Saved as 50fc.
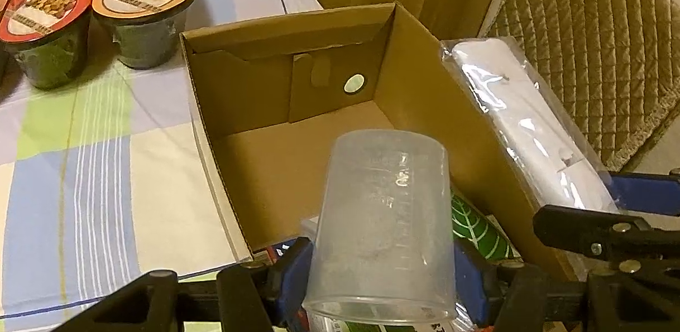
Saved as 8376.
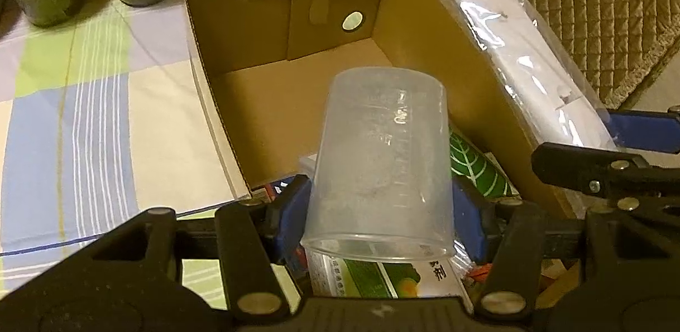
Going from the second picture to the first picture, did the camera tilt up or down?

up

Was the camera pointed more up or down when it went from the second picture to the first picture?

up

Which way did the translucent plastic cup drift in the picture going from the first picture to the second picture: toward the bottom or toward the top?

toward the top

